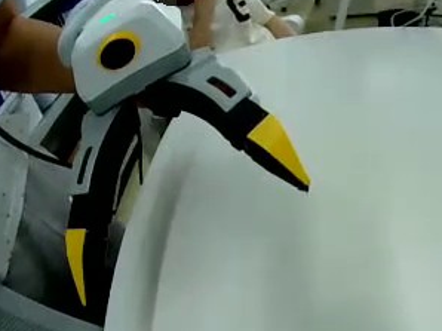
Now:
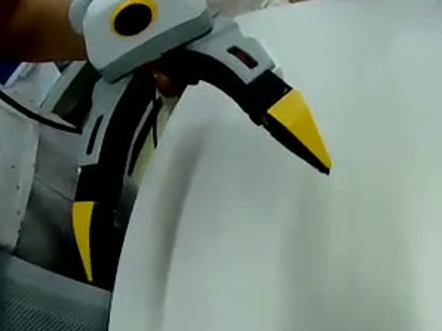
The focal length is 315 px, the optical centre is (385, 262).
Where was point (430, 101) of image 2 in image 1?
[404, 125]
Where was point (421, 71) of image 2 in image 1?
[394, 97]
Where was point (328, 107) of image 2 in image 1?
[307, 136]
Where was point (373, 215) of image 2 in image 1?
[357, 234]
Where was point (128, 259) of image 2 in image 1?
[116, 289]
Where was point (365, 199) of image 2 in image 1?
[349, 219]
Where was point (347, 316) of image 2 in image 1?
out of view
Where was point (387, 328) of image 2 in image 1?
out of view
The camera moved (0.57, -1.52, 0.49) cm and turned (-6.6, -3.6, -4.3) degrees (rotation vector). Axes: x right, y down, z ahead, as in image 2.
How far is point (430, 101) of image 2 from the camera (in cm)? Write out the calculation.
Match in image 1: (404, 125)
Lens distortion: too large to triangulate
Estimated depth ≈ 27.4 cm
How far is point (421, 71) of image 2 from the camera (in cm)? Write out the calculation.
Match in image 1: (394, 97)
Lens distortion: too large to triangulate
Estimated depth ≈ 29.0 cm
